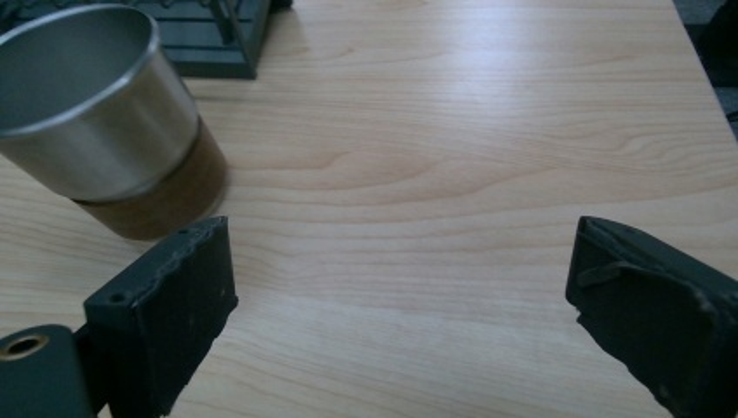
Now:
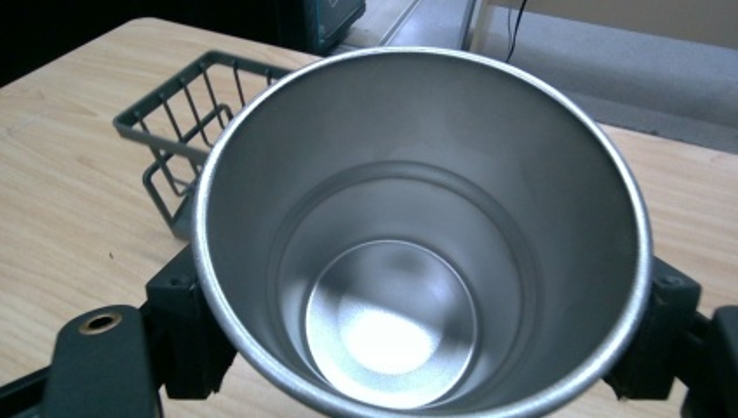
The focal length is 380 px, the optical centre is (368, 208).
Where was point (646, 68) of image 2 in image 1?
out of view
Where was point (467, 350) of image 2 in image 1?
out of view
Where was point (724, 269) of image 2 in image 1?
out of view
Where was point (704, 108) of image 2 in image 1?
out of view
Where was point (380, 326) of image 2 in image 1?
out of view
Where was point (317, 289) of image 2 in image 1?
out of view
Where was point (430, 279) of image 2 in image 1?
out of view
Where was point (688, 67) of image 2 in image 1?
out of view
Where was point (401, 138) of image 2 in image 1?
out of view
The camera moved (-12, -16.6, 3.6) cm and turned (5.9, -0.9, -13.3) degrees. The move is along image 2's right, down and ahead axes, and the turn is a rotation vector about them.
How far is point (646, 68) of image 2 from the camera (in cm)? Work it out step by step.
Match in image 1: out of view, so can't triangulate
Depth ~ 158.6 cm
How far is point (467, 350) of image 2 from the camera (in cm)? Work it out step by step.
Match in image 1: out of view, so can't triangulate
Depth ~ 10.4 cm
